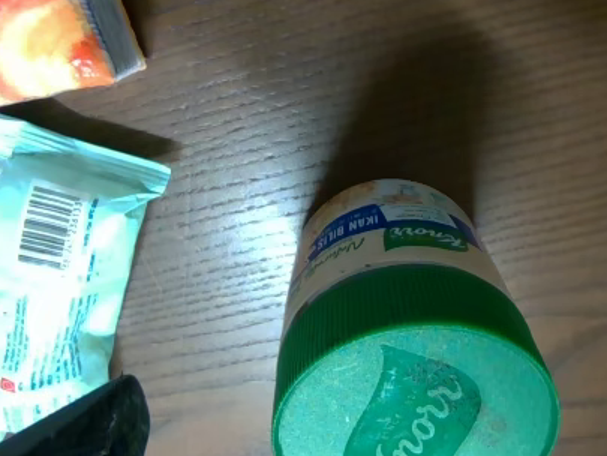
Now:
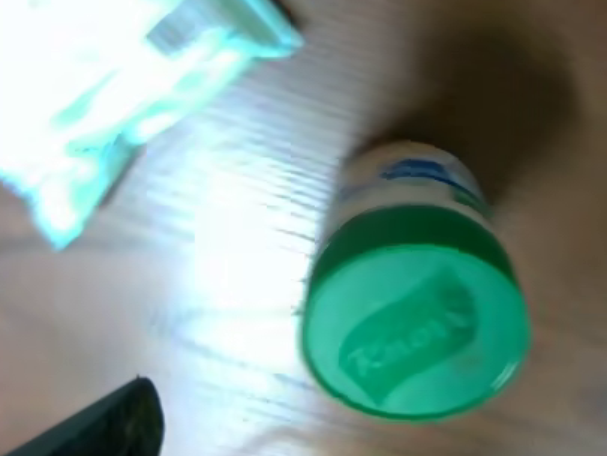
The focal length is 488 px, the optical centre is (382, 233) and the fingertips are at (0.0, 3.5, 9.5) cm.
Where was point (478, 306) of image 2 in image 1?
[465, 369]
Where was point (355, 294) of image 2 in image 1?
[321, 417]
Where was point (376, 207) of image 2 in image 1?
[302, 308]
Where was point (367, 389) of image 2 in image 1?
out of view
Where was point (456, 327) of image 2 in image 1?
[453, 401]
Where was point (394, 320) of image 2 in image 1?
[382, 424]
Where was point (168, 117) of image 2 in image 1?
[110, 304]
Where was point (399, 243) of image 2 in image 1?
[327, 349]
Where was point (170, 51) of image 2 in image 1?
[54, 253]
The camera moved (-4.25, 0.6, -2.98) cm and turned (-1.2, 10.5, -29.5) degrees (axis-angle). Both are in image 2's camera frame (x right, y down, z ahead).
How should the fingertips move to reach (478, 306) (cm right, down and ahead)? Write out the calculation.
Match in image 1: (465, 369)
Lens distortion: small
With the camera's turn undone = (465, 369) rotated by (1.2, -10.5, 29.5) degrees = (304, 359)
Disparity in x = 304 - 478 = -174 px
Pixels from centre = 304 - 382 = -78 px
Depth = (focal length * move right - pixels from centre * move ahead) / disparity = (488 * (-4.25) - (-78) * (-2.98)) / (-174) = (-2074 - 232.44) / (-174) = -2306.44 / (-174) = 13.3 cm
Right of the camera = (x - centre x) * depth / focal length = (478 - 382) * 13.3 / 488 = 2.6 cm
Down from the camera = (y - centre y) * depth / focal length = (306 - 233) * 13.3 / 488 = 2.0 cm
Offset = (right, down, depth) - fingertips = (2.6, 2.0, 13.3) - (0.0, 3.5, 9.5) = (2.6, -1.5, 3.8) cm
Between the fingers? no
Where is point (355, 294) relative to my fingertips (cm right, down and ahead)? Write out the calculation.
Match in image 1: (321, 417)
Lens distortion: small
With the camera's turn undone = (321, 417) rotated by (1.2, -10.5, 29.5) degrees = (145, 336)
Disparity in x = 145 - 355 = -210 px
Pixels from centre = 145 - 382 = -237 px
Depth = (focal length * move right - pixels from centre * move ahead) / disparity = (488 * (-4.25) - (-237) * (-2.98)) / (-210) = (-2074 - 706.26) / (-210) = -2780.26 / (-210) = 13.2 cm
Right of the camera = (x - centre x) * depth / focal length = (355 - 382) * 13.2 / 488 = -0.7 cm
Down from the camera = (y - centre y) * depth / focal length = (294 - 233) * 13.2 / 488 = 1.6 cm
Offset = (right, down, depth) - fingertips = (-0.7, 1.6, 13.2) - (0.0, 3.5, 9.5) = (-0.7, -1.9, 3.7) cm
Between the fingers? no
